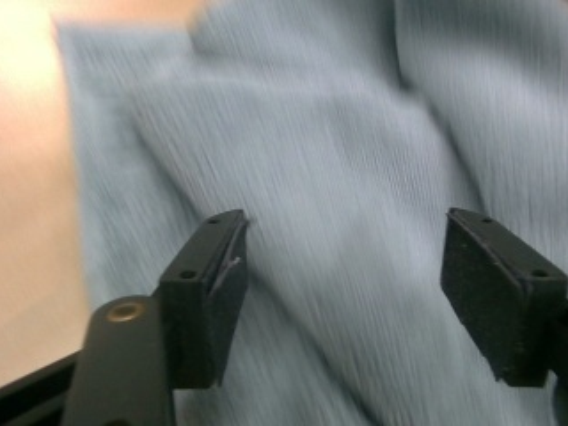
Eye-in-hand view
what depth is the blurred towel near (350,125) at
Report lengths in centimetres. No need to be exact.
20 centimetres.

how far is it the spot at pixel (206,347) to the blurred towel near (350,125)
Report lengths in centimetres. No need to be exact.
16 centimetres.

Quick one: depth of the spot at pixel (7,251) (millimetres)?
149 millimetres.

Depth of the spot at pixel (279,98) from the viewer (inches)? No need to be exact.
8 inches.

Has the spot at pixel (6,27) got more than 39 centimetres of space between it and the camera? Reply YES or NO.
NO.

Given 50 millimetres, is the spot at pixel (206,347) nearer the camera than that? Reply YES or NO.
NO.

